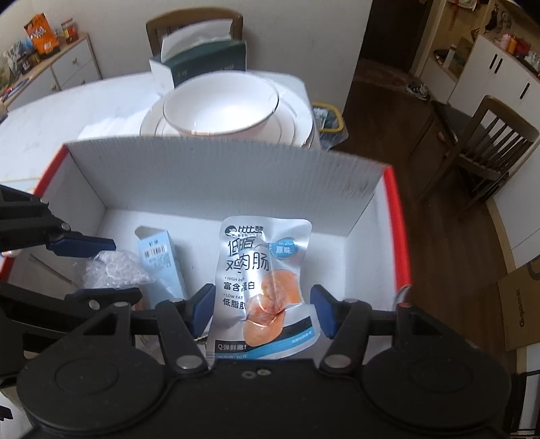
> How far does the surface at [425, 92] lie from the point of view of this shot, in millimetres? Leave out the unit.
1789
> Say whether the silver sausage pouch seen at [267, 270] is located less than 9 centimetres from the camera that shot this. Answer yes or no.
no
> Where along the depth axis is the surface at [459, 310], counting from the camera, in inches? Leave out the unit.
36.8
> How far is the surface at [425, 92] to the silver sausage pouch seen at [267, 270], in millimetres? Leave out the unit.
2629
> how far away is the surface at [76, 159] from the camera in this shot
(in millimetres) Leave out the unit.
182
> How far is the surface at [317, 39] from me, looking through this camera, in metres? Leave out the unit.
0.819
